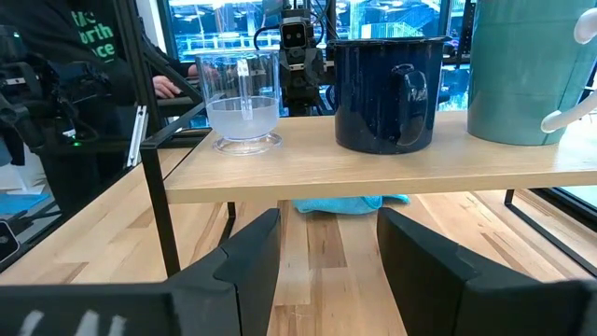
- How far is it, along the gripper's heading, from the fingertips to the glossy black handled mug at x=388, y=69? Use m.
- 0.135 m
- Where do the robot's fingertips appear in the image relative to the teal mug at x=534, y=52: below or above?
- below
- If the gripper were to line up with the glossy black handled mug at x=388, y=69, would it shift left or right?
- right
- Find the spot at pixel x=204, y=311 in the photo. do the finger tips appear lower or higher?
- higher
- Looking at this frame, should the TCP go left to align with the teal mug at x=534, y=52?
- no
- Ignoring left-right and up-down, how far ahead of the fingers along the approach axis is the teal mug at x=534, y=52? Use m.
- 0.150 m
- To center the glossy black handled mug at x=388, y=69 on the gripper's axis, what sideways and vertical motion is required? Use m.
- 0.051 m right / 0.046 m up
